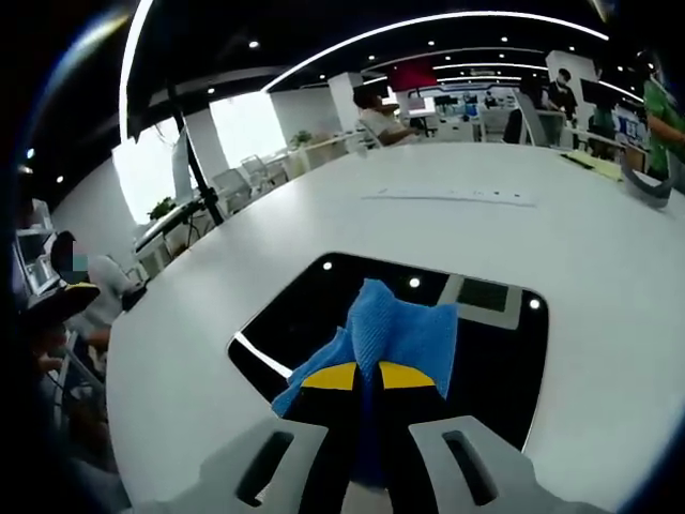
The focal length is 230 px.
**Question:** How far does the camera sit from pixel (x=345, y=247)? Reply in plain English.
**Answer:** About 27.1 cm.

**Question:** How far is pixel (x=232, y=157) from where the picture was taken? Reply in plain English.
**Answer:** Roughly 378.0 cm.

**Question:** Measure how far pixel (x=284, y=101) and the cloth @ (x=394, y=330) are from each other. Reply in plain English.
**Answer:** My estimate is 600.6 cm.

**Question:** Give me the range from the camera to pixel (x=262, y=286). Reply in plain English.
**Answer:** The depth is 25.1 cm.

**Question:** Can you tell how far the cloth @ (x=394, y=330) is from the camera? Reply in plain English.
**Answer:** 12.4 cm, roughly.

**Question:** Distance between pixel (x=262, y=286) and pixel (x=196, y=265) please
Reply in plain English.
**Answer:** About 26.0 cm, straight-line.

